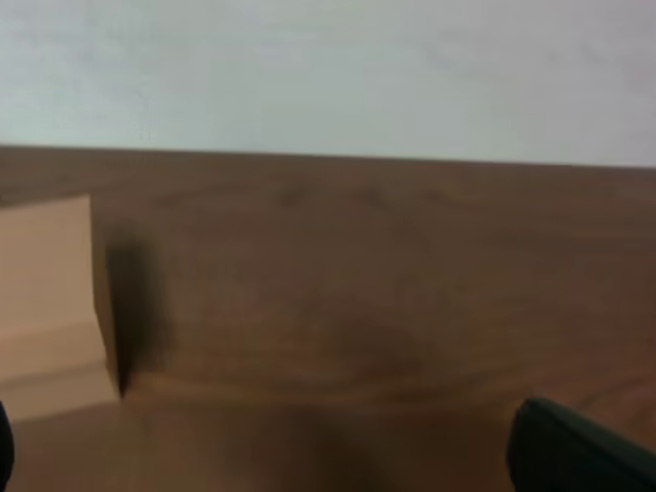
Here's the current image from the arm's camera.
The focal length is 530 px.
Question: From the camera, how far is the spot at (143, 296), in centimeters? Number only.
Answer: 46.4

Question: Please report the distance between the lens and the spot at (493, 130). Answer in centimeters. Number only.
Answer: 65.2

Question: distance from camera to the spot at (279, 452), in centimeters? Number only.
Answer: 37.1

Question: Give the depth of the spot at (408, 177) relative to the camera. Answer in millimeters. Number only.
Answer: 644

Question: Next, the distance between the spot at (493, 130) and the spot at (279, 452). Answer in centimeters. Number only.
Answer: 46.0

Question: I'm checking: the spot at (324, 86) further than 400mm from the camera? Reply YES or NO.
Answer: YES

